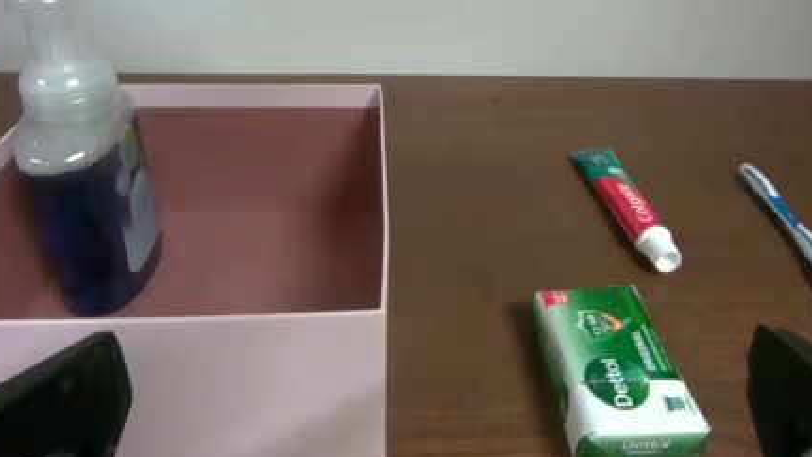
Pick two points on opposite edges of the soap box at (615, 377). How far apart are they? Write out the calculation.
Physical span ~ 5.4 cm
Endpoints: (558, 394), (671, 362)
Span in pixels = sqrt((671 - 558)**2 + (394 - 362)**2) = 117 px
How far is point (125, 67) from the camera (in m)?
0.61
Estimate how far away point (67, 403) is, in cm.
8.0
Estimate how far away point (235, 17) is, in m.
0.59
